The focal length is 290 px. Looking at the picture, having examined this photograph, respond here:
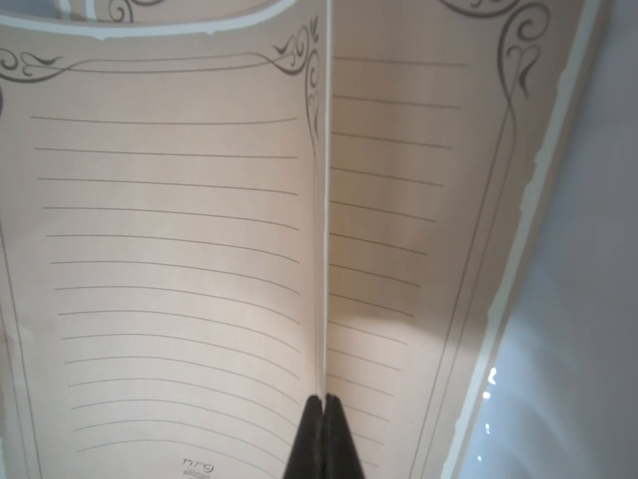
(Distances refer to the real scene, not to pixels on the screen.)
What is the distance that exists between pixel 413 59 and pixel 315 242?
6.7 centimetres

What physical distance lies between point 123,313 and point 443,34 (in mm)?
165

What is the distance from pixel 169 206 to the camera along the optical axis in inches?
4.89

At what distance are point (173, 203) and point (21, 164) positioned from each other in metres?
0.07

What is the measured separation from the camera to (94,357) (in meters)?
0.14

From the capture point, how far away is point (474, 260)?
106mm

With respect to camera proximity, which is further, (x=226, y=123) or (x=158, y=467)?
(x=158, y=467)

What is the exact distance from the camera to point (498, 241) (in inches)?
4.02

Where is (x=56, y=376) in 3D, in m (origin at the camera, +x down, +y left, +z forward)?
(0.062, 0.128, 0.144)

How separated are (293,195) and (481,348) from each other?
91mm

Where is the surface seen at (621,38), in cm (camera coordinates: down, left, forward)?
(-5.2, -8.3, 8.0)

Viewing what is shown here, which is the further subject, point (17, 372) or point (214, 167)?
point (17, 372)

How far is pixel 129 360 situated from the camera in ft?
0.47

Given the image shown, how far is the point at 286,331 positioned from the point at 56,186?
11.4 cm

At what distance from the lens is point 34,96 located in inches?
4.66

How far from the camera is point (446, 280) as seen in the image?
4.34 inches

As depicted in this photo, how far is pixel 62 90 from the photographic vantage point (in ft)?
0.39

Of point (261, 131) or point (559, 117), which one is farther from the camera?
point (261, 131)

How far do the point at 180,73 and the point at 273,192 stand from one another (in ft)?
0.18

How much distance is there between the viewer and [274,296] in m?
0.13

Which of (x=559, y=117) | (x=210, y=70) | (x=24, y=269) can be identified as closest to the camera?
(x=559, y=117)

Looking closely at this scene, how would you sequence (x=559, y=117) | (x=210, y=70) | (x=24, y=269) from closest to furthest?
(x=559, y=117)
(x=210, y=70)
(x=24, y=269)

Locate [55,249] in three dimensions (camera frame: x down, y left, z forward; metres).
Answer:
(0.004, 0.117, 0.132)
